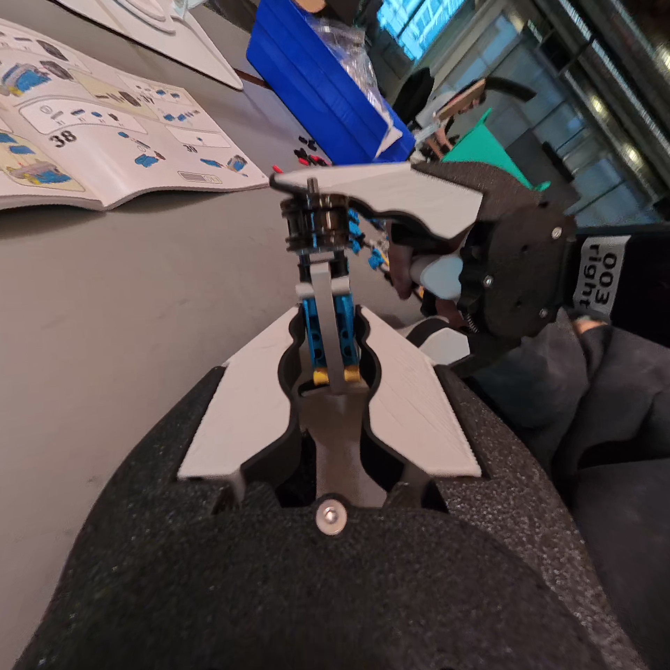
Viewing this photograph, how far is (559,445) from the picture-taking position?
308 mm

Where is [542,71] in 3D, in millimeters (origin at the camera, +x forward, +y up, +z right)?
(4751, 4461, 3500)

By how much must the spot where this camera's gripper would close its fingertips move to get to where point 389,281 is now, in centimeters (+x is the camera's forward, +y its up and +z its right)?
(23.0, 5.9, 7.5)

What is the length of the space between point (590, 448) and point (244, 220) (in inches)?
15.99

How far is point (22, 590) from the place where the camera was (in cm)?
8.6

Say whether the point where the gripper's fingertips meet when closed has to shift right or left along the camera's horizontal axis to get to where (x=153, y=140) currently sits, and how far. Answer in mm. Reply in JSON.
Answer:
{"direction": "left", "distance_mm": 136}

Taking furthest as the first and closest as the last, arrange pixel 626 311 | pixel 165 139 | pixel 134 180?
1. pixel 165 139
2. pixel 134 180
3. pixel 626 311

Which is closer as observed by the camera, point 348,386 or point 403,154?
point 348,386

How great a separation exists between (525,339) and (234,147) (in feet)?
1.152

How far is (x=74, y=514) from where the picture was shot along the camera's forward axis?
0.101 m

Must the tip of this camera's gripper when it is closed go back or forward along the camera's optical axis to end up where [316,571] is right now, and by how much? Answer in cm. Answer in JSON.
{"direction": "back", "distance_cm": 10.8}

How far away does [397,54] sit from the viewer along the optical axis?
4744 mm

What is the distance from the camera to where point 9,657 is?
8.0 cm

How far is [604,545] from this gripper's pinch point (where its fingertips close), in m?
0.300

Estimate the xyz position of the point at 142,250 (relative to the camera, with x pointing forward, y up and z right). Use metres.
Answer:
(0.171, 0.051, -0.117)

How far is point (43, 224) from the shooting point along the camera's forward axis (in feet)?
0.468

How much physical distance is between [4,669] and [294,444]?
4.12 inches

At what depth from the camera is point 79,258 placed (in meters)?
0.146

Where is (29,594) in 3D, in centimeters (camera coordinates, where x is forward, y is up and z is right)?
(8.7, -8.0, -9.4)

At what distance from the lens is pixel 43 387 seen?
0.112m

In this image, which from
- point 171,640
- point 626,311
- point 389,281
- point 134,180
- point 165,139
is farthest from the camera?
point 389,281

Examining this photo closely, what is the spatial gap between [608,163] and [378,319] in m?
7.282

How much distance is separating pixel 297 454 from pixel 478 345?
0.133m

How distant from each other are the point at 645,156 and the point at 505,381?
6687 millimetres

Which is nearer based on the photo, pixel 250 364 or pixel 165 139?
pixel 250 364

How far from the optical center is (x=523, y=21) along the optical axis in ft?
15.049

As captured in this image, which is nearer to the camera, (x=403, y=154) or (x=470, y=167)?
(x=470, y=167)
